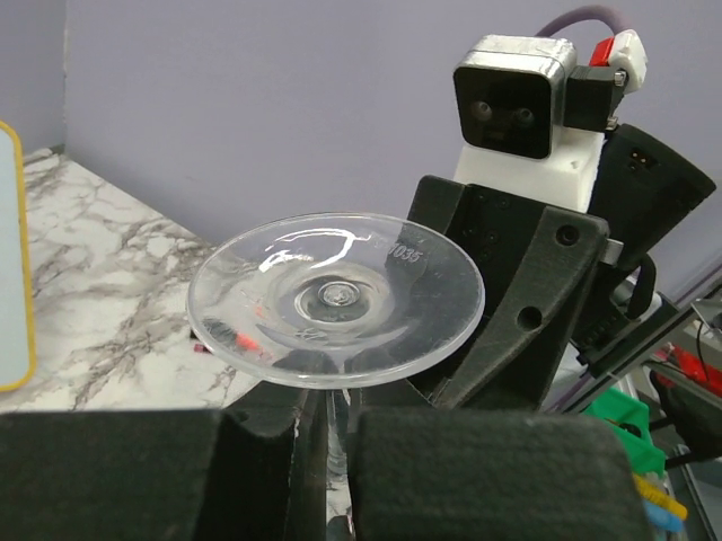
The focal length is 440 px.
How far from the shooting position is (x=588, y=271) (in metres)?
0.16

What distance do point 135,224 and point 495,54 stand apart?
0.74m

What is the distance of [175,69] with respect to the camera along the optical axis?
69.6cm

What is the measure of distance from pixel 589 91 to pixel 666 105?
0.48m

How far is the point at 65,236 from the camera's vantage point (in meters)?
0.67

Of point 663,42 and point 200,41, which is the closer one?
point 663,42

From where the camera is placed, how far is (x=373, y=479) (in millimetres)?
31

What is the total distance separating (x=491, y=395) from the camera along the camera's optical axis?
17.4 centimetres

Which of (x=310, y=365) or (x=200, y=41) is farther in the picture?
(x=200, y=41)

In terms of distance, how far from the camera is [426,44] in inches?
22.27

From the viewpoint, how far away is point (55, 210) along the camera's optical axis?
0.70 metres

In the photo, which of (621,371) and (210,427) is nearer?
(210,427)

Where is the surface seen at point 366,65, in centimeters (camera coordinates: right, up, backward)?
(0.2, 28.9, -60.4)

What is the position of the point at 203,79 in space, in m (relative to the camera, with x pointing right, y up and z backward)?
(-0.253, 0.309, -0.690)

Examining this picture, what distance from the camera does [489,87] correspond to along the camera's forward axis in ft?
0.54

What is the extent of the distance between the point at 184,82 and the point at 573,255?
2.374 feet

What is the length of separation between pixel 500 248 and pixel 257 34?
1.969 feet
